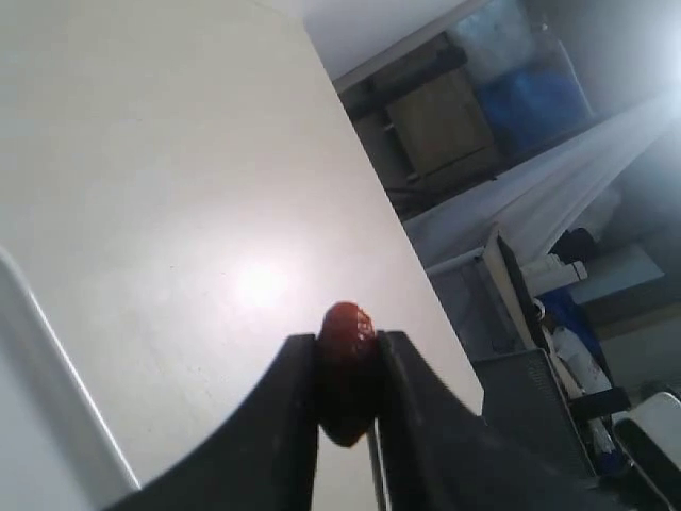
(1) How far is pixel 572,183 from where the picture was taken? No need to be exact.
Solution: 216 centimetres
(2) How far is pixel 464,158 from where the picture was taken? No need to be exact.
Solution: 390 centimetres
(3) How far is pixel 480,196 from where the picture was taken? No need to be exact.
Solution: 229 centimetres
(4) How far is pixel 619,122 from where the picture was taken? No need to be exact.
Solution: 206 centimetres
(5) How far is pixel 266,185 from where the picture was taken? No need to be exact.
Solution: 52 centimetres
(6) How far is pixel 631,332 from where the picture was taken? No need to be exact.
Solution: 361 centimetres
